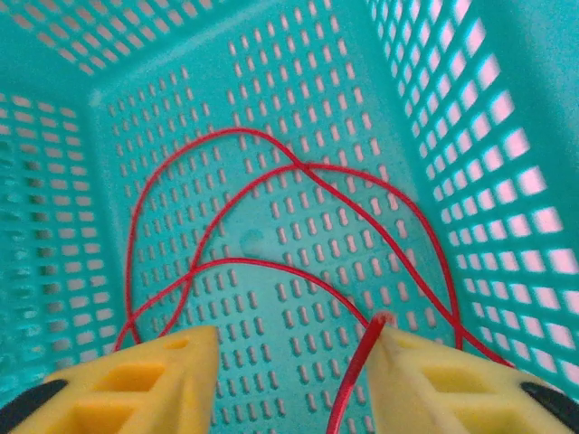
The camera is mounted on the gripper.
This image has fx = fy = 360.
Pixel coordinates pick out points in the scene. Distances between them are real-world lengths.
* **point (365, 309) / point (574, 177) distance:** 123 mm
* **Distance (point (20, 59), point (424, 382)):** 268 mm
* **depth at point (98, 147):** 246 mm
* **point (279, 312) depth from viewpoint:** 199 mm
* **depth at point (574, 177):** 76 mm
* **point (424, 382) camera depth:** 64 mm
